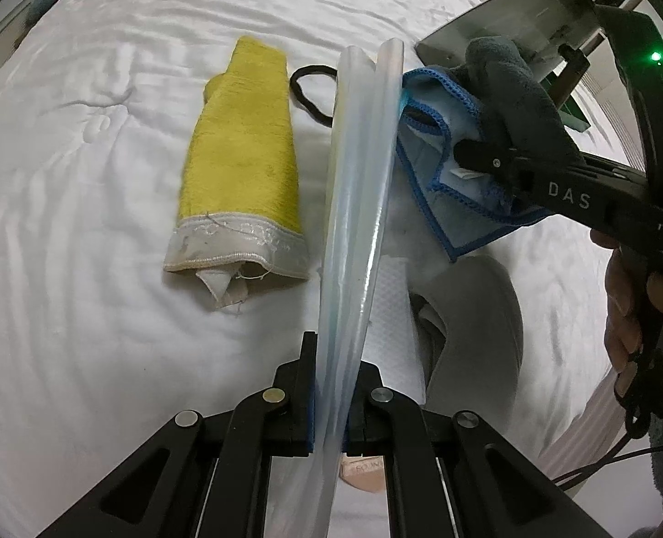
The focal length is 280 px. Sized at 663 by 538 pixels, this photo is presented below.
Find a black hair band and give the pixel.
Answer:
(311,93)

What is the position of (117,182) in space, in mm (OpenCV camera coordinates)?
(-141, -58, 139)

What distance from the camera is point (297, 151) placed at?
0.180 m

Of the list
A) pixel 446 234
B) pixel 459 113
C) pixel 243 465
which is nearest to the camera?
pixel 243 465

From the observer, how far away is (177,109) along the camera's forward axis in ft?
0.530

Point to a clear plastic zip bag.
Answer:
(358, 198)

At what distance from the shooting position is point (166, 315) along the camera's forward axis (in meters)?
0.134

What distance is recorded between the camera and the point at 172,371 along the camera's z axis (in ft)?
0.422

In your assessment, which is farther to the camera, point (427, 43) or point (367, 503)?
point (427, 43)

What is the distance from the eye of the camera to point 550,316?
0.209 meters

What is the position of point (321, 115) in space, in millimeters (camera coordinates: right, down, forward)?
(-7, -115, 188)

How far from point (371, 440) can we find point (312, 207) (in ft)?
0.454

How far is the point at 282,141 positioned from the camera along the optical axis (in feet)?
0.492

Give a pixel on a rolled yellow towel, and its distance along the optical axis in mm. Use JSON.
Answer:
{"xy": [240, 161], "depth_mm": 136}

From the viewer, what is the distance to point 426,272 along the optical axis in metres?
0.183

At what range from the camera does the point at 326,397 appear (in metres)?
0.084

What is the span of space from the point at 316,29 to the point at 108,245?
0.286 m

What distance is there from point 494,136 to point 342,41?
0.214 meters

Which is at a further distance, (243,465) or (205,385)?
(205,385)

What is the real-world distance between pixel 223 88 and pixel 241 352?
0.163 m
